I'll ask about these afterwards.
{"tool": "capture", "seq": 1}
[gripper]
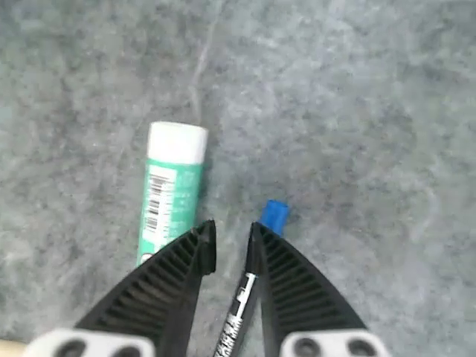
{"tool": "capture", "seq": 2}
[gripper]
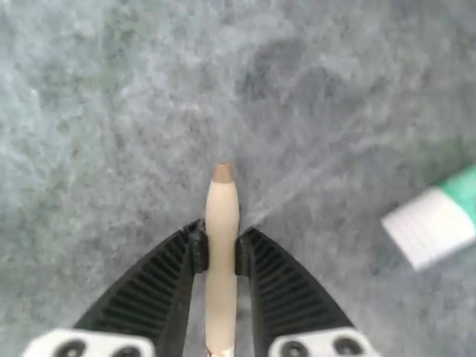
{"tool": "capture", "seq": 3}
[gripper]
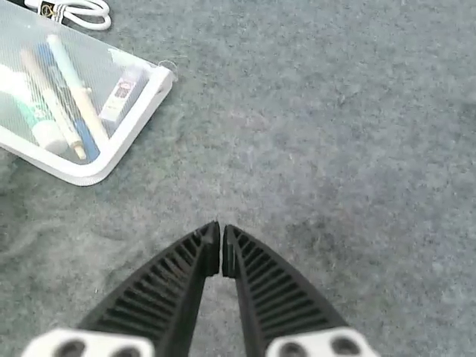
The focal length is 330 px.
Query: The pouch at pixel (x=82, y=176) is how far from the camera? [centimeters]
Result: 27.4 centimetres
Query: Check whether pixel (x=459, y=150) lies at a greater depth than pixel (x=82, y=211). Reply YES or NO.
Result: YES
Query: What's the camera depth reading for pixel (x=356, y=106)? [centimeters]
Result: 34.7 centimetres
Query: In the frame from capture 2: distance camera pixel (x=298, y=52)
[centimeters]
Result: 10.5 centimetres
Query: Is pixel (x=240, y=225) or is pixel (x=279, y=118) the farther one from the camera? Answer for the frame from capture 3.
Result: pixel (x=279, y=118)
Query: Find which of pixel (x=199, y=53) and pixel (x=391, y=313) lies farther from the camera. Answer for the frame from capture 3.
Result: pixel (x=199, y=53)
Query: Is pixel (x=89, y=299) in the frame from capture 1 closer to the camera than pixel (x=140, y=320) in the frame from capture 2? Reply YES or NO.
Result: NO
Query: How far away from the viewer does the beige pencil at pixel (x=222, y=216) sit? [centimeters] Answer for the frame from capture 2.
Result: 11.6 centimetres
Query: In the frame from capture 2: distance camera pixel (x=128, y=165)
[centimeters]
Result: 11.7 centimetres
